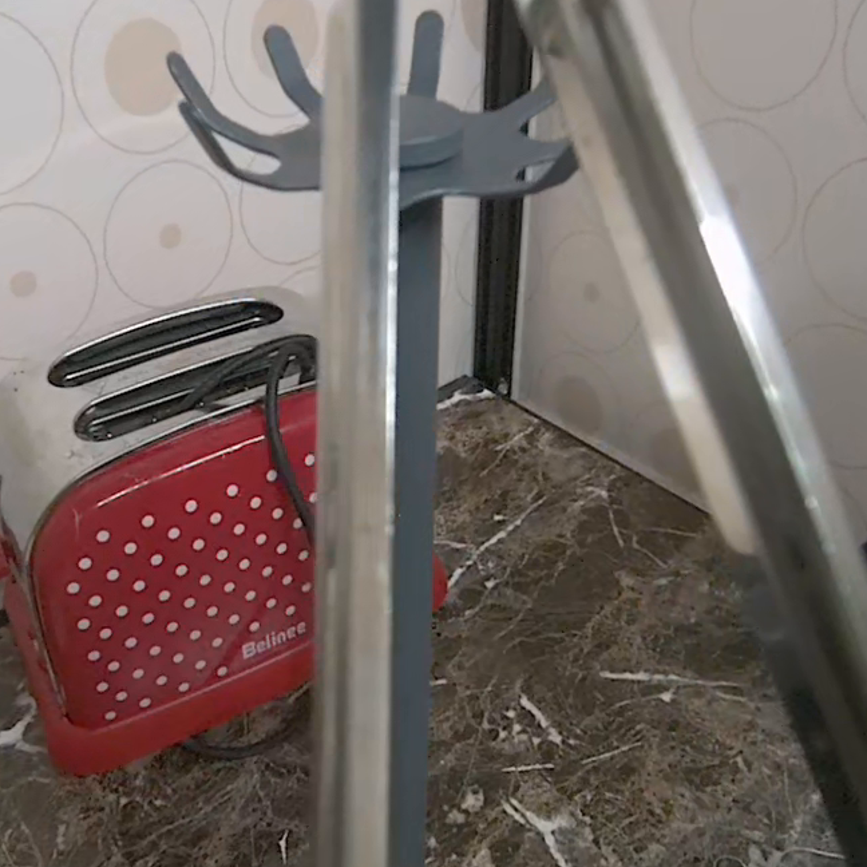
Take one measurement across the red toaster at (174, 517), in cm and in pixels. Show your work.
Real size ≈ 23.3 cm
Endpoints: (102, 338), (251, 709)
Apparent size = √((251 - 102)² + (709 - 338)²) = 400 px
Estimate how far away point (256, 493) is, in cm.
49.4
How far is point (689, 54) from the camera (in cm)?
65.4
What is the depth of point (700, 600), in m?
0.625
